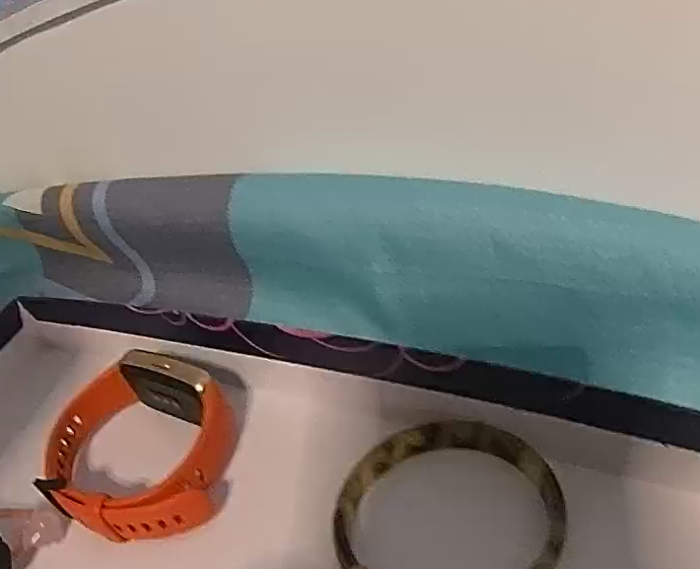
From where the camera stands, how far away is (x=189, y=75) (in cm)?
24.9

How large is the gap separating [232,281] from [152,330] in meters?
0.065

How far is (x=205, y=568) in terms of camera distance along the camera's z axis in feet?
0.500

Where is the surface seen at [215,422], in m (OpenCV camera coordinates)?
(-0.041, 0.041, 0.175)

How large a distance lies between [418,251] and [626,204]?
77 mm

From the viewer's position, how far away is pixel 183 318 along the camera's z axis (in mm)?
204

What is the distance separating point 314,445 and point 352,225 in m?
0.089

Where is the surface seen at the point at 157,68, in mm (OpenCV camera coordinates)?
(-85, -102, 253)

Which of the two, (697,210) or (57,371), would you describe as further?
(57,371)

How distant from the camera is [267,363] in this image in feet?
0.635

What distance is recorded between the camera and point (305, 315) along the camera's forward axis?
0.261m

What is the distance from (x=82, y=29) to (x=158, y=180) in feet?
0.293

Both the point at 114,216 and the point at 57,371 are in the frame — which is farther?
the point at 114,216

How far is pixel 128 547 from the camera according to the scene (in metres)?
0.162

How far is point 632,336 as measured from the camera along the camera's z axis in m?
0.194

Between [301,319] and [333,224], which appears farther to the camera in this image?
[301,319]

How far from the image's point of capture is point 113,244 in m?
0.304

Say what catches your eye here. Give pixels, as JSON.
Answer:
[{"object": "tortoiseshell bangle", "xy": [446, 528]}]
